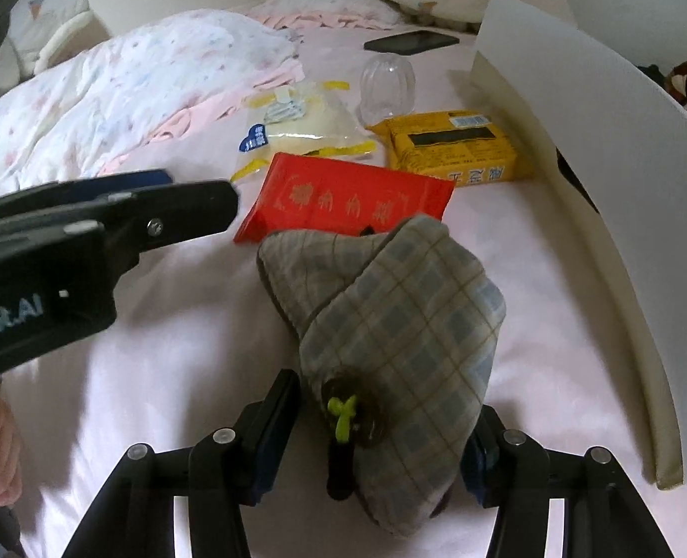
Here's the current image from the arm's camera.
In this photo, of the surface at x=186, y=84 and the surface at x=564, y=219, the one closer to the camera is the surface at x=564, y=219.
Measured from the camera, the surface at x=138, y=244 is 6.6 centimeters away.
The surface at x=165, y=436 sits 11.0 centimeters from the camera.
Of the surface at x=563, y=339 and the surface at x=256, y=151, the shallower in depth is the surface at x=563, y=339.
